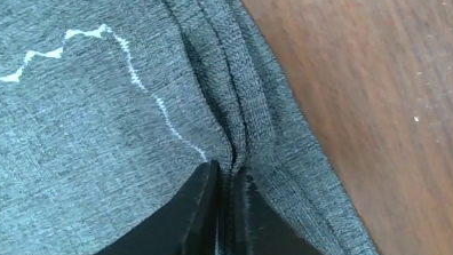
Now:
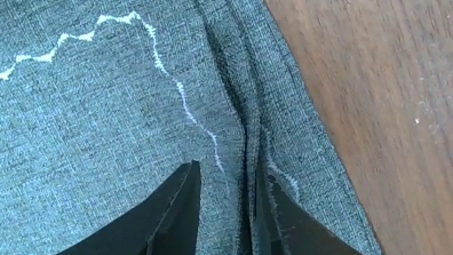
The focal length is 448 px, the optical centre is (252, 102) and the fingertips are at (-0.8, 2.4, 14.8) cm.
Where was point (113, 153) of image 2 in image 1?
[93, 176]
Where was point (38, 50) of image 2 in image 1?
[3, 70]
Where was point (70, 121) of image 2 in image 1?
[45, 144]
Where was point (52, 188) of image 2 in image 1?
[31, 215]
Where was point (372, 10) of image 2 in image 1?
[360, 2]
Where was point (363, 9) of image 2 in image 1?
[350, 1]
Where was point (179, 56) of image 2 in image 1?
[156, 70]
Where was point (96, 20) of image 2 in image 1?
[64, 35]
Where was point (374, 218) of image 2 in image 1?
[376, 227]
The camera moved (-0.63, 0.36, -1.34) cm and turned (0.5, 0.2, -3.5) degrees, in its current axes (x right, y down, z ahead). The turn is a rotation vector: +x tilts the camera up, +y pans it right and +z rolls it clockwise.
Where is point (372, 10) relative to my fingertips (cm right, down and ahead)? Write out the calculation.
Same point in image 1: (360, 2)
Lens distortion: small
Corrected for the turn = (360, 2) rotated by (-0.5, -0.2, 3.5) degrees = (364, 13)
Parallax in x = 364 - 372 = -8 px, too small to triangulate
Estimated depth ≈ 15.6 cm
Right of the camera = (x - centre x) * depth / focal length = (372 - 252) * 15.6 / 448 = 4.2 cm
Down from the camera = (y - centre y) * depth / focal length = (10 - 102) * 15.6 / 448 = -3.2 cm
From the fingertips = (right, down, depth) - fingertips = (4.2, -3.2, 15.6) - (-0.8, 2.4, 14.8) = (5.0, -5.6, 0.8) cm
If I closed now, would that point be between the fingertips? no
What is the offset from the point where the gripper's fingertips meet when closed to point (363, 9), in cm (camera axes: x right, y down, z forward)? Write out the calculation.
Same point in image 1: (350, 1)
Lens distortion: small
Corrected for the turn = (350, 1) rotated by (-0.5, -0.2, 3.5) degrees = (354, 11)
Parallax in x = 354 - 363 = -9 px, too small to triangulate
Estimated depth ≈ 15.6 cm
Right of the camera = (x - centre x) * depth / focal length = (363 - 252) * 15.6 / 448 = 3.9 cm
Down from the camera = (y - centre y) * depth / focal length = (9 - 102) * 15.6 / 448 = -3.2 cm
From the fingertips = (right, down, depth) - fingertips = (3.9, -3.2, 15.6) - (-0.8, 2.4, 14.8) = (4.7, -5.6, 0.8) cm
If I closed now, would that point be between the fingertips? no
